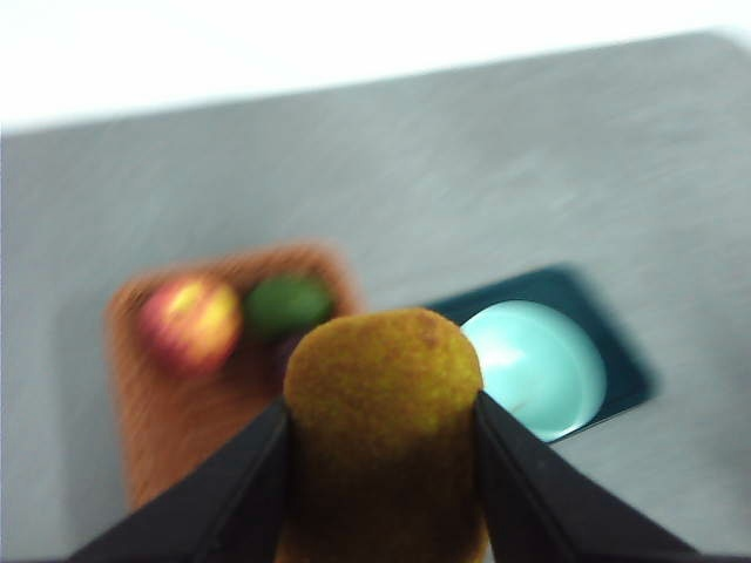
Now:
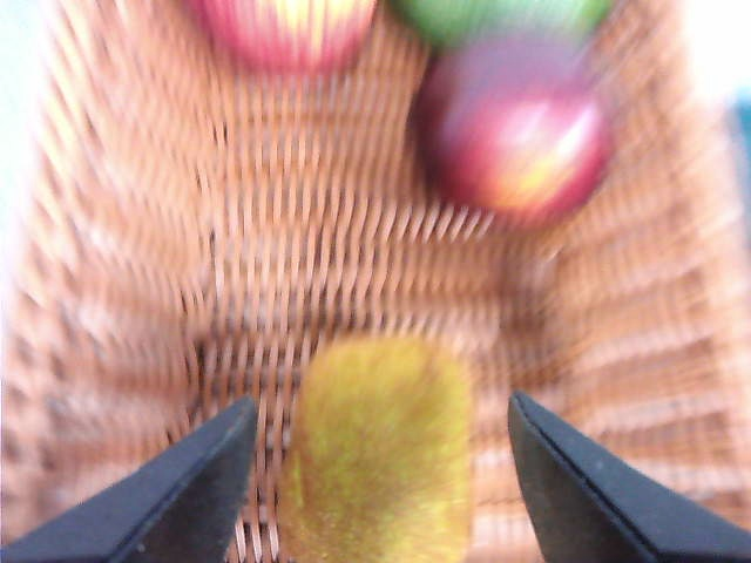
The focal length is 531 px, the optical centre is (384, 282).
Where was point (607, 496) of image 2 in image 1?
on the gripper
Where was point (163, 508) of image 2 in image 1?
on the gripper
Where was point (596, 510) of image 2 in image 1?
on the gripper
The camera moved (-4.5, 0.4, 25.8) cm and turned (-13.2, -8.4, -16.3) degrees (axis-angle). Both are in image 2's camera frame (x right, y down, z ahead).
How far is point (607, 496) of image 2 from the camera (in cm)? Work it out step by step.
In image 1: it moves with the camera, so can't triangulate
Estimated depth ≈ 7.9 cm
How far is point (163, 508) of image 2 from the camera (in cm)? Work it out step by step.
In image 1: it moves with the camera, so can't triangulate
Estimated depth ≈ 8.1 cm
